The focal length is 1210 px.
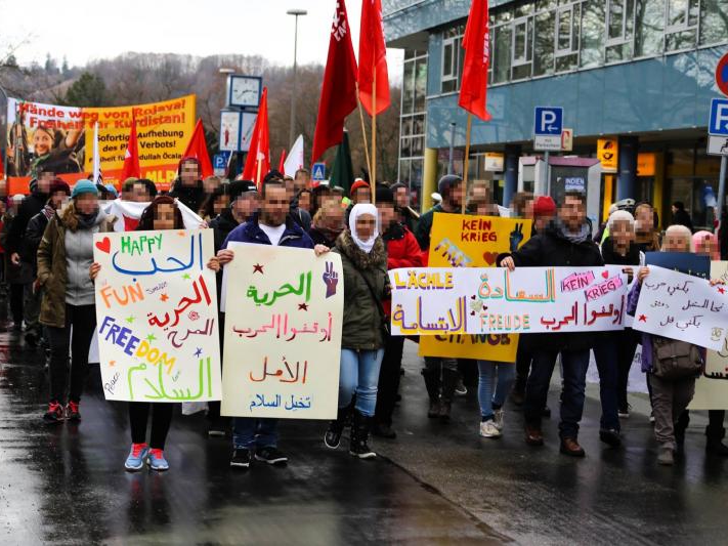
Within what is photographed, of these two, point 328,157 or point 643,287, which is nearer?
point 643,287

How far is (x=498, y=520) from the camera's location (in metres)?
6.90

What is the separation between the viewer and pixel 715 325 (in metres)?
9.02

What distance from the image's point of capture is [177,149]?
1952cm

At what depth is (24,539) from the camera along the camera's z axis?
19.9 ft

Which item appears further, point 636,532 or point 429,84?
point 429,84

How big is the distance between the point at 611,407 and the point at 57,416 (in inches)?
169

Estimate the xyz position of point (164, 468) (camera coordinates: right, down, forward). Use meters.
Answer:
(-1.28, 1.25, 7.72)

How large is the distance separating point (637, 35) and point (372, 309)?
2187cm

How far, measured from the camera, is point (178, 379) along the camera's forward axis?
7.77m

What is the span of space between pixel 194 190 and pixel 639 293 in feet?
14.9

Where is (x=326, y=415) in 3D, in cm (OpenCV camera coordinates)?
(-25, 96, 811)

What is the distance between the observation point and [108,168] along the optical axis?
20.3 metres

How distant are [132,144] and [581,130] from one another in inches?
624

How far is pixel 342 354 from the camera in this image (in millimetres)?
8280

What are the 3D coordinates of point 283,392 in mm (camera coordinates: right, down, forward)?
(-541, 802, 8065)

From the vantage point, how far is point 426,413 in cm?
1051

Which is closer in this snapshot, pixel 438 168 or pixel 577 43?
pixel 577 43

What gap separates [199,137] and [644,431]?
9.02 metres

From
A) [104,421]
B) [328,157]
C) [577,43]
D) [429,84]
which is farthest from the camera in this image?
[328,157]

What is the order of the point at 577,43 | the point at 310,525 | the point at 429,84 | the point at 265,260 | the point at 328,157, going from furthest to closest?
the point at 328,157
the point at 429,84
the point at 577,43
the point at 265,260
the point at 310,525

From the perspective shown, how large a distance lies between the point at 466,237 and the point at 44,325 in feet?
11.2

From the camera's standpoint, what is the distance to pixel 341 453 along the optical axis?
8.63 meters
